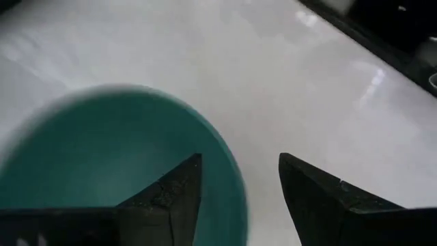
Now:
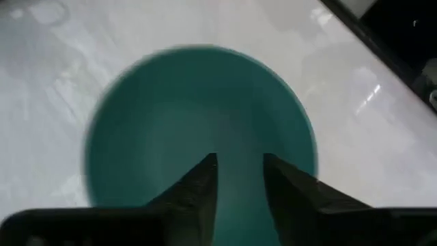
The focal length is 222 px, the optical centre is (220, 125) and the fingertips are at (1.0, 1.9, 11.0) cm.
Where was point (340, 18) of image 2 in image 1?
[325, 18]
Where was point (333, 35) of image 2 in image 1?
[321, 35]
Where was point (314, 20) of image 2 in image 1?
[299, 22]
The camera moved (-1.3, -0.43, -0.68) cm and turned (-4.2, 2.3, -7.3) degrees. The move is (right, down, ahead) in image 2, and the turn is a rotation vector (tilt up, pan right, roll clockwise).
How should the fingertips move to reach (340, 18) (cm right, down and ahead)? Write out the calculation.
In image 1: (325, 18)
Lens distortion: small
Without the rotation = (325, 18) rotated by (4.2, -2.3, 7.3) degrees = (332, 14)
Shift in x = 332 - 340 = -8 px, too small to triangulate
Estimated depth: about 27.1 cm
Right of the camera: about 14.9 cm
Down from the camera: about -13.2 cm
From the fingertips = (right, down, depth) - fingertips = (14.9, -13.2, 27.1) - (1.0, 1.9, 11.0) = (13.9, -15.1, 16.1) cm
Between the fingers? no
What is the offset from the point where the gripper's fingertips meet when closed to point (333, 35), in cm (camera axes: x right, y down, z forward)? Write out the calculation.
In image 1: (321, 35)
Lens distortion: small
Without the rotation = (321, 35) rotated by (4.2, -2.3, 7.3) degrees = (325, 31)
Shift in x = 325 - 333 = -8 px, too small to triangulate
Estimated depth: about 26.9 cm
Right of the camera: about 13.9 cm
Down from the camera: about -10.9 cm
From the fingertips = (right, down, depth) - fingertips = (13.9, -10.9, 26.9) - (1.0, 1.9, 11.0) = (12.9, -12.8, 15.9) cm
Between the fingers? no
